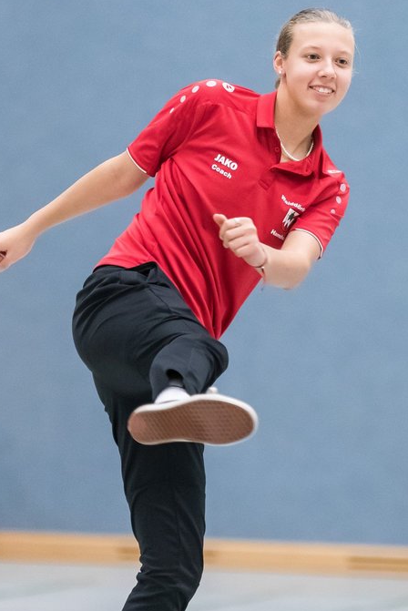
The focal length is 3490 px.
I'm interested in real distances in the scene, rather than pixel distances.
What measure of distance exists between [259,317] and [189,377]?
1033 centimetres

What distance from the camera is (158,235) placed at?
646 centimetres

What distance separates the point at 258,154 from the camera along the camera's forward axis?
6.51 metres

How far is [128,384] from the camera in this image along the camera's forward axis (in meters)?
6.22

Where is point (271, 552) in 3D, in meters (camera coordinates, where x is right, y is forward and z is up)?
(0.31, 16.05, -1.14)

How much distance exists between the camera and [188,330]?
6048mm

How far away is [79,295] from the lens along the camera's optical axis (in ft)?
21.5

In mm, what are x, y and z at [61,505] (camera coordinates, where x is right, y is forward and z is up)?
(-689, 16863, -969)

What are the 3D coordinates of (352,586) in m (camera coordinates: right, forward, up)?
(0.63, 14.68, -1.19)

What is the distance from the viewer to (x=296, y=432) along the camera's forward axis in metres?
16.1

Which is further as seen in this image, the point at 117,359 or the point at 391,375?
the point at 391,375

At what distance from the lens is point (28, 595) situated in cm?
1373

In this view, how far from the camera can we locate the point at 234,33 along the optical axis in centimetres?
1627

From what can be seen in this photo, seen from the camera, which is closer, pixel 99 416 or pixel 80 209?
pixel 80 209

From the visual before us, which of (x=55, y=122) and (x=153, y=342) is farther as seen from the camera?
(x=55, y=122)

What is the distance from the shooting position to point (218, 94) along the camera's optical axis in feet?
21.6

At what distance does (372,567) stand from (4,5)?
11.3ft

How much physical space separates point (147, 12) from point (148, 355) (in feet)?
34.8

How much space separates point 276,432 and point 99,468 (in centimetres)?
100

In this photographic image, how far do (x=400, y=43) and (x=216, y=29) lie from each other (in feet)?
3.34

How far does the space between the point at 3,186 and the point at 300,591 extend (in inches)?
139
